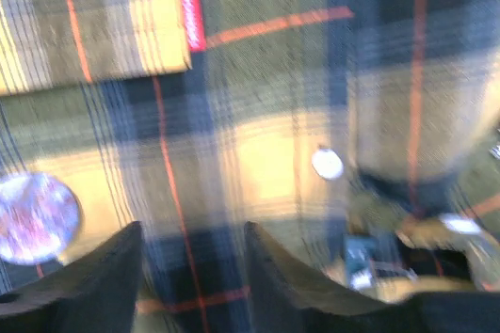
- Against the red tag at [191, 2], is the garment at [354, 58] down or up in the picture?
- down
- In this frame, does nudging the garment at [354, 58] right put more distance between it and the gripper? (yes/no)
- yes
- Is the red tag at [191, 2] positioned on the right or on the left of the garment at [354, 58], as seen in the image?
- left
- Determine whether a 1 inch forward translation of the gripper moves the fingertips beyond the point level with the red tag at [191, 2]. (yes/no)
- no
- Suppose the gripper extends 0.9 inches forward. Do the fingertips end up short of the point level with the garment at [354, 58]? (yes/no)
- yes
